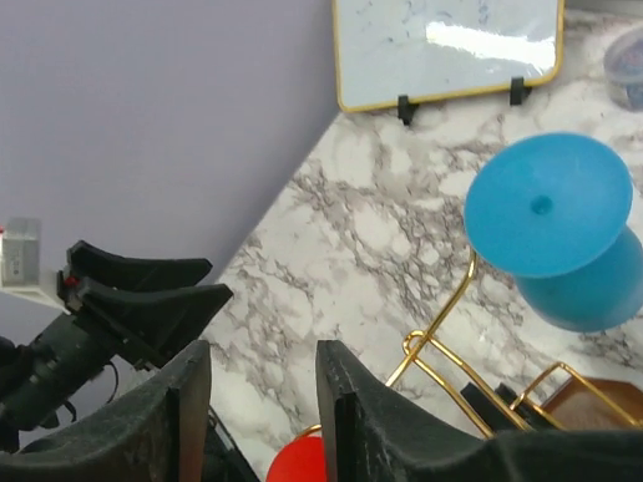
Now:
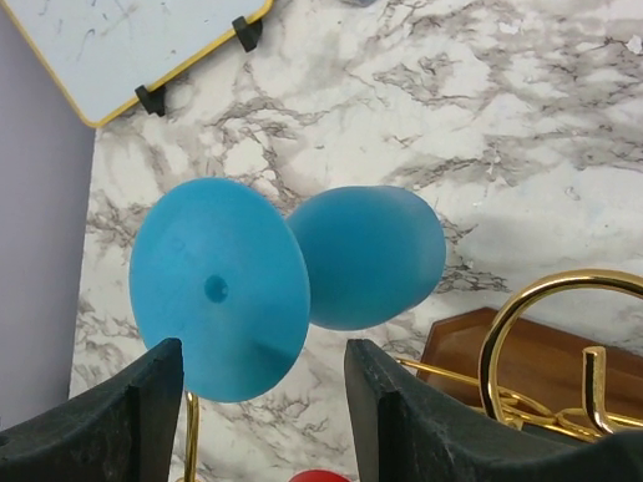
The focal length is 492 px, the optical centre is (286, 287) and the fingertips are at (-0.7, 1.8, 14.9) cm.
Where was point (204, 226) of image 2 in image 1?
[555, 164]
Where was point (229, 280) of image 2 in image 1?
[556, 203]
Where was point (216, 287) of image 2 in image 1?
[541, 204]
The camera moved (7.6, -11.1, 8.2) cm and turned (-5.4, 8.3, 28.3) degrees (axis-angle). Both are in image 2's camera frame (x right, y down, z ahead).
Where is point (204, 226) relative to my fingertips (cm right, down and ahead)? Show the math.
Match in image 1: (555, 164)
Lens distortion: small
With the camera's turn undone = (555, 164) rotated by (5.4, -8.3, -28.3) degrees = (382, 28)
Parallax in y = 28 − 226 = -198 px
Pixels from centre = 28 − 287 = -259 px
Depth = (focal length × move down − pixels from centre × move ahead) / parallax = (492 × (-11.1) − (-259) × 8.2) / (-198) = (-5461.2 − (-2123.8)) / (-198) = -3337.4 / (-198) = 16.9 cm
Right of the camera = (x − centre x) × depth / focal length = (204 − 286) × 16.9 / 492 = -2.8 cm
Down from the camera = (y − centre y) × depth / focal length = (226 − 287) × 16.9 / 492 = -2.1 cm
From the fingertips = (right, down, depth) − fingertips = (-2.8, -2.1, 16.9) − (-0.7, 1.8, 14.9) = (-2.1, -3.9, 2.0) cm
Between the fingers? no
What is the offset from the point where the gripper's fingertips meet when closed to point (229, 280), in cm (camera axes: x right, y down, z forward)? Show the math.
Match in image 1: (556, 203)
Lens distortion: small
With the camera's turn undone = (556, 203) rotated by (5.4, -8.3, -28.3) degrees = (400, 63)
Parallax in y = 63 − 280 = -217 px
Pixels from centre = 63 − 287 = -224 px
Depth = (focal length × move down − pixels from centre × move ahead) / parallax = (492 × (-11.1) − (-224) × 8.2) / (-217) = (-5461.2 − (-1836.8)) / (-217) = -3624.4 / (-217) = 16.7 cm
Right of the camera = (x − centre x) × depth / focal length = (229 − 286) × 16.7 / 492 = -1.9 cm
Down from the camera = (y − centre y) × depth / focal length = (280 − 287) × 16.7 / 492 = -0.2 cm
From the fingertips = (right, down, depth) − fingertips = (-1.9, -0.2, 16.7) − (-0.7, 1.8, 14.9) = (-1.2, -2.0, 1.8) cm
Between the fingers? no
